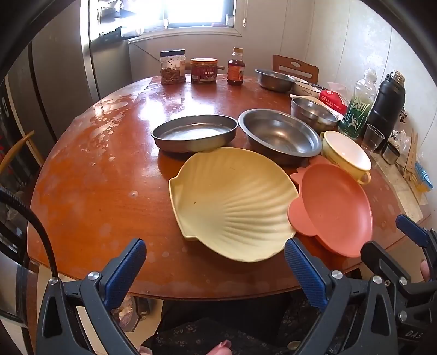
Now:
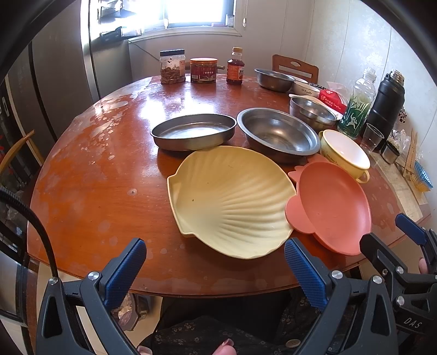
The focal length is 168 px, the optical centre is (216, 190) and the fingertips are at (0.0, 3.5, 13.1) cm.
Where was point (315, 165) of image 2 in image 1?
[316, 167]
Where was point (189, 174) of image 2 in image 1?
[190, 176]
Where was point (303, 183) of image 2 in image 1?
[305, 185]
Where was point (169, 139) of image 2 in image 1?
[170, 140]
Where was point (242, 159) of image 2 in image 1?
[244, 161]
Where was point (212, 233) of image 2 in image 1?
[214, 236]
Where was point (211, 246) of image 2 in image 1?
[214, 249]
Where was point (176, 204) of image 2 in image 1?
[177, 207]
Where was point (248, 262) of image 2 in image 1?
[251, 265]
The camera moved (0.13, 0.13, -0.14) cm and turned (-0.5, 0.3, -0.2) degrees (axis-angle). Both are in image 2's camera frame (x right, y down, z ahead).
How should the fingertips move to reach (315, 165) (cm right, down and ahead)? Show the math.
Match in image 1: (316, 167)
Lens distortion: too large to triangulate
Depth: about 21.7 cm
Right of the camera: about 14.6 cm
Down from the camera: about -3.7 cm
Offset = (right, down, depth) - fingertips = (14.6, -3.7, 21.7) - (0.0, 3.5, 13.1) = (14.6, -7.2, 8.6) cm
Between the fingers? no
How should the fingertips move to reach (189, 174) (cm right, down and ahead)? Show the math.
Match in image 1: (190, 176)
Lens distortion: small
With the camera's turn undone = (190, 176) rotated by (0.5, -0.3, 0.2) degrees = (189, 174)
Disparity in x = 189 - 189 = 0 px, too small to triangulate
Depth: about 20.4 cm
Right of the camera = (x - centre x) * depth / focal length = (189 - 216) * 20.4 / 168 = -3.3 cm
Down from the camera = (y - centre y) * depth / focal length = (174 - 190) * 20.4 / 168 = -1.9 cm
Offset = (right, down, depth) - fingertips = (-3.3, -1.9, 20.4) - (0.0, 3.5, 13.1) = (-3.3, -5.4, 7.3) cm
Between the fingers? no
